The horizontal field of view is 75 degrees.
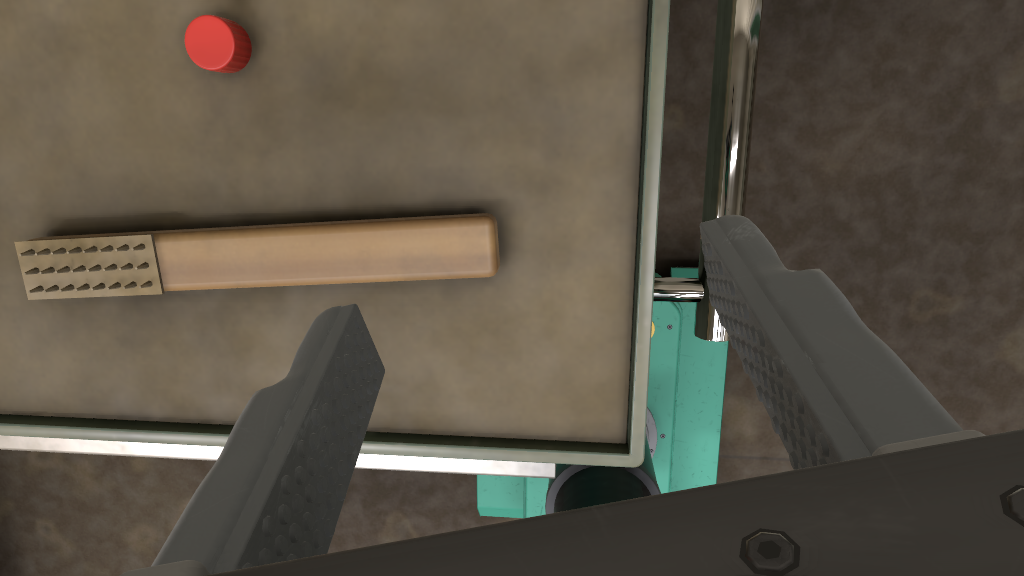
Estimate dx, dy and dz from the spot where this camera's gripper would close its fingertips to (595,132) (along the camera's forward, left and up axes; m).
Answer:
(0.181, -0.037, 0.081)

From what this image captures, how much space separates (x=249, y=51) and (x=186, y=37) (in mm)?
29

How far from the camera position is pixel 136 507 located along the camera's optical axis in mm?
1562

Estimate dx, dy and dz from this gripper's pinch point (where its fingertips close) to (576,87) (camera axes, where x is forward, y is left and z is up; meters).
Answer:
(0.176, -0.027, 0.102)

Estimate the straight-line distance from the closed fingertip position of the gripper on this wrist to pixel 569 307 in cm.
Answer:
20.5

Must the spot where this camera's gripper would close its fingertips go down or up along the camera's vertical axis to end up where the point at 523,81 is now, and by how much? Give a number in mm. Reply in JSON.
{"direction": "up", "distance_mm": 105}

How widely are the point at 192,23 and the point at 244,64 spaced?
0.029m

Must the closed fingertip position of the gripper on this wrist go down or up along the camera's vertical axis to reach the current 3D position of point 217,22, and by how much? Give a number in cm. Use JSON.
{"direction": "up", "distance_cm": 13.1}

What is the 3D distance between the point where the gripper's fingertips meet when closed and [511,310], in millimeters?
207

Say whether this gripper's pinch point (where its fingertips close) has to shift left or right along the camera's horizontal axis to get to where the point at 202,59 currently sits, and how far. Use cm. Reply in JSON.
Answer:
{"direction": "left", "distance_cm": 15.6}

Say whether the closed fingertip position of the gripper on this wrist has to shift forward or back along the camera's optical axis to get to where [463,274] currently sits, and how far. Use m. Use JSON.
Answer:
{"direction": "forward", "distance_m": 0.186}

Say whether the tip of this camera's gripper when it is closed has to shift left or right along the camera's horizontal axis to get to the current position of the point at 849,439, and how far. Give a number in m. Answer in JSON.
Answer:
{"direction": "right", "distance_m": 0.036}

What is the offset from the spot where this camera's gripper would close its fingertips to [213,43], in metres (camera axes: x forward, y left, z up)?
(0.170, 0.149, 0.121)

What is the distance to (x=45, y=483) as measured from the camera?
157.1cm

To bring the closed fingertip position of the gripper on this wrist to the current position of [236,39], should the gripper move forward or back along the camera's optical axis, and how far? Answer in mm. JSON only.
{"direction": "forward", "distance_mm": 171}

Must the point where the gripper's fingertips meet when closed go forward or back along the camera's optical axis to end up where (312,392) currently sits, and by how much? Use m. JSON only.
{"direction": "back", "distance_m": 0.029}

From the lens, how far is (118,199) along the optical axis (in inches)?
14.40

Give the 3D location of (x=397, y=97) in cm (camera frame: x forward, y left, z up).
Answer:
(33.8, 5.8, 9.7)

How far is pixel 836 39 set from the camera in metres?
1.184

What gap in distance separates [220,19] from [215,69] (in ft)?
0.077
